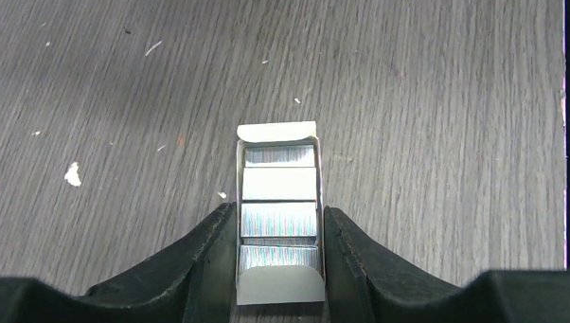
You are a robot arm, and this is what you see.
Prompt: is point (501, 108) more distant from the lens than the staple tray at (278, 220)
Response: Yep

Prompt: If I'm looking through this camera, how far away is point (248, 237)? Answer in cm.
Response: Close to 13.9 cm.

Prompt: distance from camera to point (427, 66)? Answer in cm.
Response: 17.2 cm.

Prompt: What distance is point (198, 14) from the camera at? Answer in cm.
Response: Roughly 18.8 cm.

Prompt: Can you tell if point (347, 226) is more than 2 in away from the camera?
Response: Yep

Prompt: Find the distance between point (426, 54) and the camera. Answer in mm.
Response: Point (426, 54) sits about 174 mm away.

